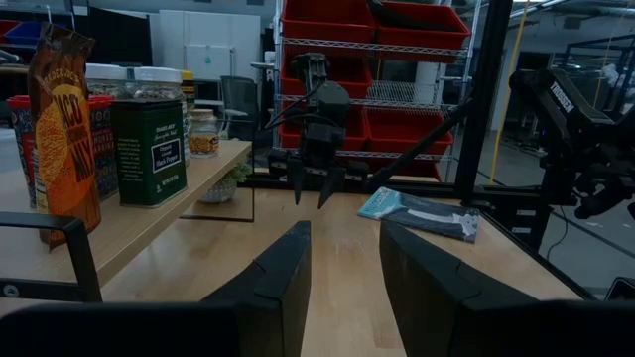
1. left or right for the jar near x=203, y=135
I'd say left.
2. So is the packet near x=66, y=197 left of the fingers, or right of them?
Left, judging by the image.
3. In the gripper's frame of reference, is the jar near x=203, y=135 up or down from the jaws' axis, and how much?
Shift 2.7 centimeters down.
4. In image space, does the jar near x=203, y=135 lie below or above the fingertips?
The jar near x=203, y=135 appears above the fingertips in the image.
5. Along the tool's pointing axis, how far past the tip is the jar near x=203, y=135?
Something like 30.2 centimeters.
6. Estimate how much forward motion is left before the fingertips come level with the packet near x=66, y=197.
7.7 centimeters or so.
